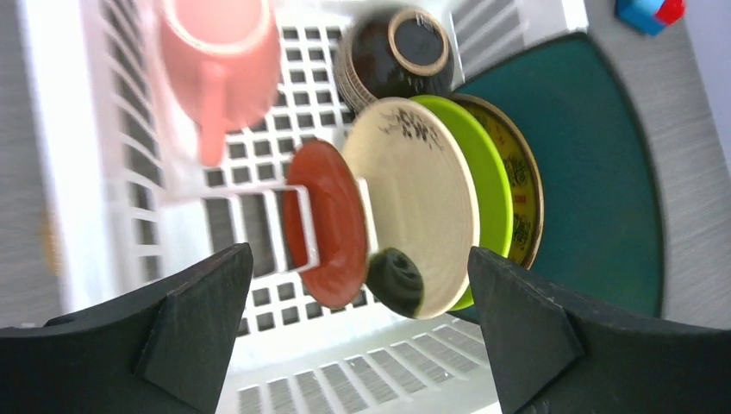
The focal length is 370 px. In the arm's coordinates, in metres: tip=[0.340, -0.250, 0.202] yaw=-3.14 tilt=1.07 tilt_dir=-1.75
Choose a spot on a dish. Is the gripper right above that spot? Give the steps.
Dish: pixel (402, 153)
Where the gripper would land: (303, 261)
Gap right in the image ≈ 0.060 m
Gap up in the image ≈ 0.075 m
Image right, in the arm's axes = (cos(yaw), sin(yaw)) = (cos(-3.14), sin(-3.14)) = (-1.000, -0.002)
Image up, in the arm's axes = (-sin(yaw), cos(yaw)) = (0.002, -1.000)
Move = gap right · image right + gap up · image up = 0.060 · (-1.000, -0.002) + 0.075 · (0.002, -1.000) = (-0.060, -0.075) m
New position = tip + move = (0.340, -0.250) + (-0.060, -0.075) = (0.280, -0.325) m
Length of the move = √((-0.060)² + (-0.075)²) = 0.096 m
Lined up (within 0.02 m)? 0.096 ≥ 0.02, so no
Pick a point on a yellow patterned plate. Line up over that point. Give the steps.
Yellow patterned plate: pixel (521, 167)
Where the gripper would land: (303, 261)
Gap right in the image ≈ 0.110 m
Gap up in the image ≈ 0.053 m
Image right, in the arm's axes = (cos(yaw), sin(yaw)) = (cos(-3.14), sin(-3.14)) = (-1.000, -0.002)
Image up, in the arm's axes = (-sin(yaw), cos(yaw)) = (0.002, -1.000)
Move = gap right · image right + gap up · image up = 0.110 · (-1.000, -0.002) + 0.053 · (0.002, -1.000) = (-0.110, -0.053) m
New position = tip + move = (0.340, -0.250) + (-0.110, -0.053) = (0.230, -0.303) m
Length of the move = √((-0.110)² + (-0.053)²) = 0.122 m
Lined up before moving (within 0.02 m)? 0.122 ≥ 0.02, so no
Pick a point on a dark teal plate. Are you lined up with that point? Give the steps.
Dark teal plate: pixel (554, 86)
Where the gripper would land: (303, 261)
Gap right in the image ≈ 0.123 m
Gap up in the image ≈ 0.099 m
Image right, in the arm's axes = (cos(yaw), sin(yaw)) = (cos(-3.14), sin(-3.14)) = (-1.000, -0.002)
Image up, in the arm's axes = (-sin(yaw), cos(yaw)) = (0.002, -1.000)
Move = gap right · image right + gap up · image up = 0.123 · (-1.000, -0.002) + 0.099 · (0.002, -1.000) = (-0.123, -0.099) m
New position = tip + move = (0.340, -0.250) + (-0.123, -0.099) = (0.217, -0.349) m
Length of the move = √((-0.123)² + (-0.099)²) = 0.158 m
Lined up (within 0.02 m)? 0.158 ≥ 0.02, so no
